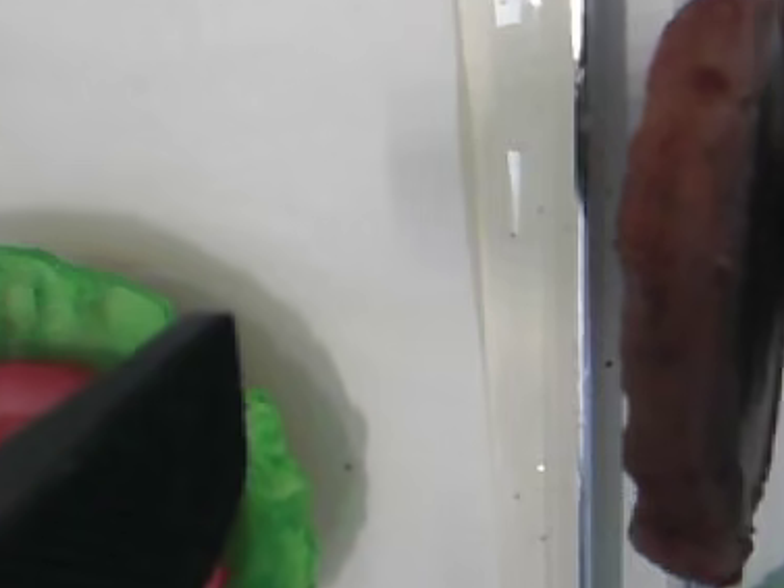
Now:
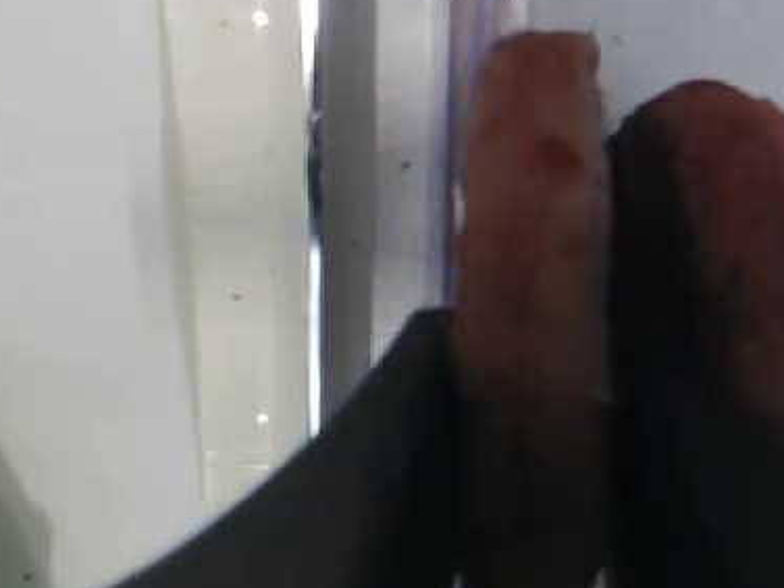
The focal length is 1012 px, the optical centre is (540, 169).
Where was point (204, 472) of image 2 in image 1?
[486, 383]
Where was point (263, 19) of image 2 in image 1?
[538, 1]
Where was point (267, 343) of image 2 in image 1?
[536, 274]
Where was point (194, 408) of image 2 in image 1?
[478, 327]
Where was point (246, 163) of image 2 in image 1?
[520, 119]
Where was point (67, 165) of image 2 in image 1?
[384, 123]
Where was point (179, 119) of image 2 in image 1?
[469, 84]
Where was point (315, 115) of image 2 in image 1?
[579, 78]
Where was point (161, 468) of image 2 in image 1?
[451, 378]
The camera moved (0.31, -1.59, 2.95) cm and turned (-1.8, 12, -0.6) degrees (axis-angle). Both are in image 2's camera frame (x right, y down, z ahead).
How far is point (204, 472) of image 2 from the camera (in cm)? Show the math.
Same point in image 1: (486, 383)
Lens distortion: small
With the camera's turn undone = (486, 383) rotated by (1.8, -12, 0.6) degrees = (267, 355)
Parallax in y = 355 - 472 = -117 px
Pixels from centre = 355 - 169 = 186 px
Depth = (focal length * move down - pixels from centre * move ahead) / parallax = (1012 * (-1.59) - 186 * 2.95) / (-117) = (-1609.08 - 548.7) / (-117) = -2157.78 / (-117) = 18.4 cm
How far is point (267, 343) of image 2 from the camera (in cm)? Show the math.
Same point in image 1: (536, 274)
Lens distortion: small
With the camera's turn undone = (536, 274) rotated by (1.8, -12, 0.6) degrees = (320, 243)
Parallax in y = 243 - 343 = -100 px
Pixels from centre = 243 - 169 = 74 px
Depth = (focal length * move down - pixels from centre * move ahead) / parallax = (1012 * (-1.59) - 74 * 2.95) / (-100) = (-1609.08 - 218.3) / (-100) = -1827.38 / (-100) = 18.3 cm
